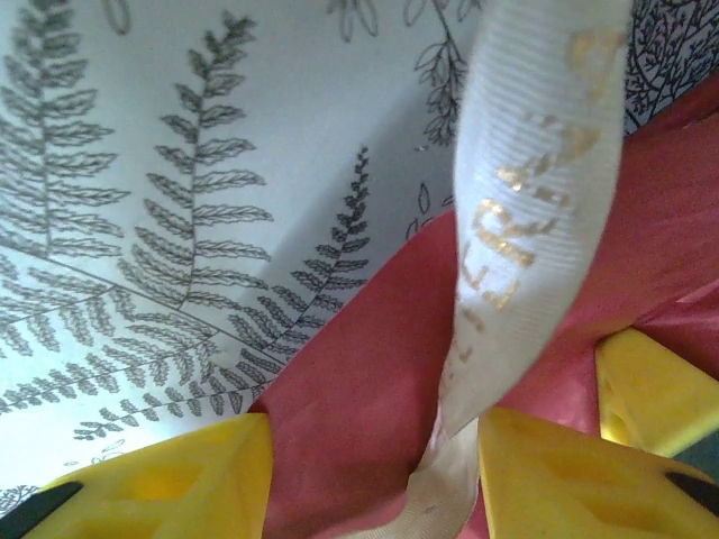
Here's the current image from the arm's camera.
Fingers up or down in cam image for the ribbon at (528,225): up
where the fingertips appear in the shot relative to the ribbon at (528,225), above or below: below
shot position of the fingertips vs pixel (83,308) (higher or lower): lower
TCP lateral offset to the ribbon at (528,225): right: 2.5 centimetres
